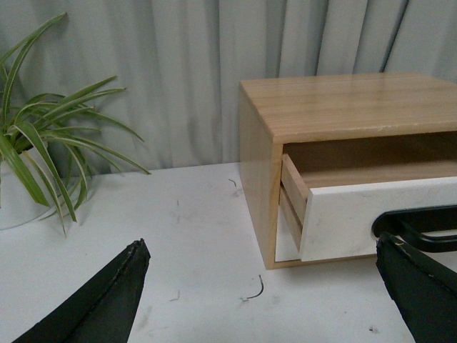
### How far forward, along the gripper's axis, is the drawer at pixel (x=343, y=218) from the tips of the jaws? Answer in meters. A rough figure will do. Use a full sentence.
Depth-wise, along the approach, the drawer at pixel (x=343, y=218) lies in front of the fingers by 0.11 m.

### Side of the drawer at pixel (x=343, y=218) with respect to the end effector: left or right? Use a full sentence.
Aligning the TCP with the drawer at pixel (x=343, y=218) requires a shift to the right.

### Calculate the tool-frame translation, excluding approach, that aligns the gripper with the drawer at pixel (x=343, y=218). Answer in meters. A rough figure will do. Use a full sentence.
Aligning the claw with the drawer at pixel (x=343, y=218) in the gripper's own frame takes 0.09 m to the right and 0.08 m down.

